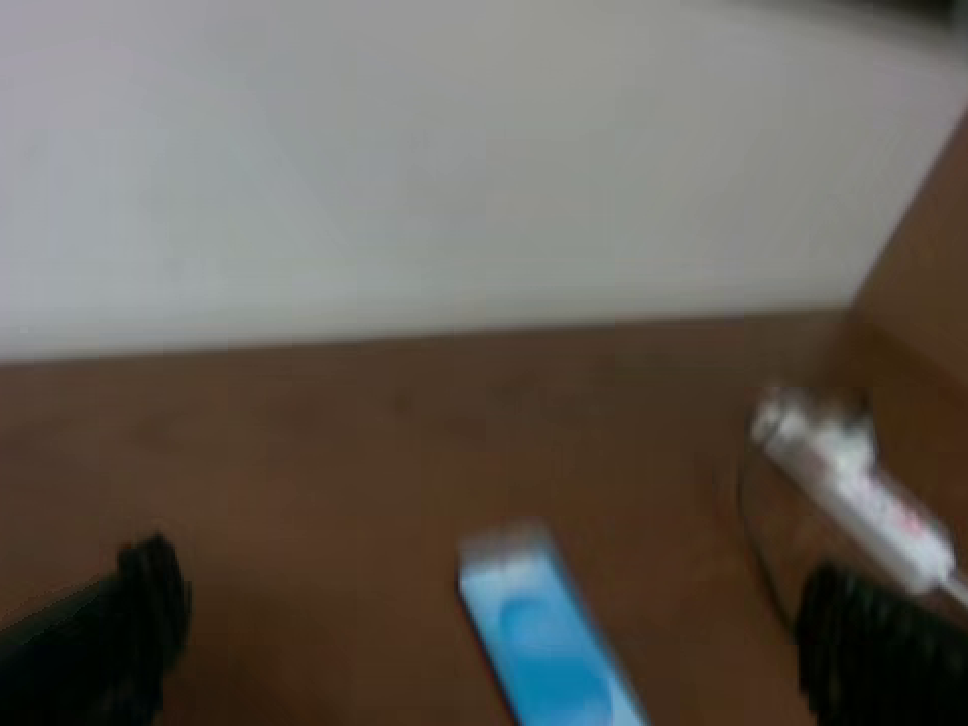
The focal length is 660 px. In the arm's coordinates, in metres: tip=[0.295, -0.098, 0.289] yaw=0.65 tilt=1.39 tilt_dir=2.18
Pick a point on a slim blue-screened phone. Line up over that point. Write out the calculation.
Slim blue-screened phone: at (569, 688)
Going straight down, the gripper lands: below the picture
Error right in the picture: about 0.126 m
Error up in the picture: about 0.146 m
Picture right, in the arm's axes = (cos(yaw), sin(yaw)) = (cos(0.65), sin(0.65)) = (0.796, 0.605)
Picture up, in the arm's axes = (-sin(yaw), cos(yaw)) = (-0.605, 0.796)
Move = error right * picture right + error up * picture up = 0.126 * (0.796, 0.605) + 0.146 * (-0.605, 0.796) = (0.012, 0.192) m
Goal = tip + move = (0.295, -0.098) + (0.012, 0.192) = (0.307, 0.094) m
Distance to move = sqrt(0.012^2 + 0.192^2) = 0.192 m
Lined up before moving (within 0.02 m)? 0.192 >= 0.02, so no
